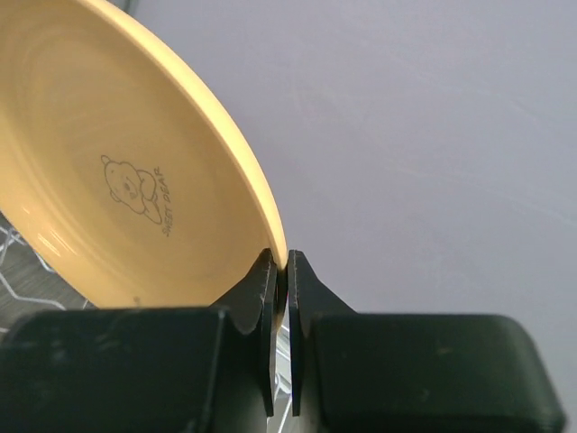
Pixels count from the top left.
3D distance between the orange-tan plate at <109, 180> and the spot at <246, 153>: 10.9 cm
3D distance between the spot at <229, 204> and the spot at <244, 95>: 25.1 cm
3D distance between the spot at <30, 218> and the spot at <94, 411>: 22.6 cm
